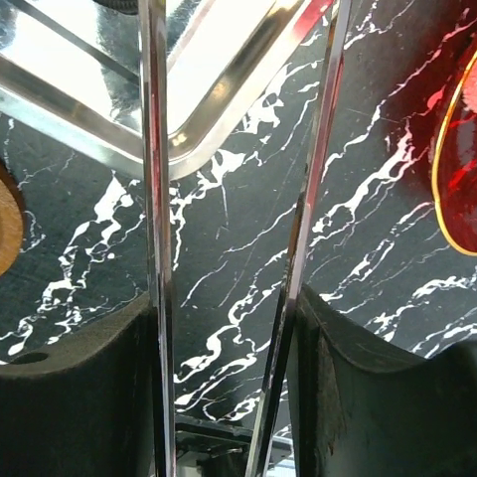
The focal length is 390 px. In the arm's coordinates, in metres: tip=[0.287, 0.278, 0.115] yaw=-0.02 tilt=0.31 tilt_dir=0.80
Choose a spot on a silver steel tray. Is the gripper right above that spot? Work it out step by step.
Silver steel tray: at (54, 64)
Where the gripper would land: (195, 168)
Offset right in the picture ≈ -0.060 m
Offset up in the picture ≈ 0.060 m
Picture right, in the arm's axes = (cos(yaw), sin(yaw)) = (cos(-0.02), sin(-0.02)) = (1.000, -0.020)
Picture up, in the arm's axes = (-sin(yaw), cos(yaw)) = (0.020, 1.000)
Move = offset right × picture right + offset up × picture up = -0.060 × (1.000, -0.020) + 0.060 × (0.020, 1.000) = (-0.059, 0.061) m
Target = tip + move = (0.287, 0.278) + (-0.059, 0.061) = (0.228, 0.339) m
Length of the move = √((-0.059)² + 0.061²) = 0.085 m
Lined up (within 0.02 m)? 0.085 ≥ 0.02, so no
